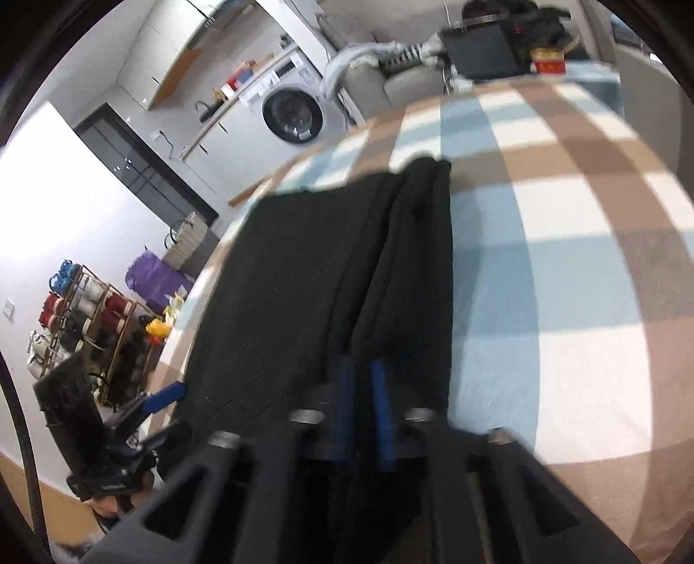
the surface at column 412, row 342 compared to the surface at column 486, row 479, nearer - the surface at column 486, row 479
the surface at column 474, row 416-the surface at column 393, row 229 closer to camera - the surface at column 474, row 416
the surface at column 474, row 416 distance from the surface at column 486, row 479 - 5.4 cm
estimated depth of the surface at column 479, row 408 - 11.1 cm
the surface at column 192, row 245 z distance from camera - 136.9 cm
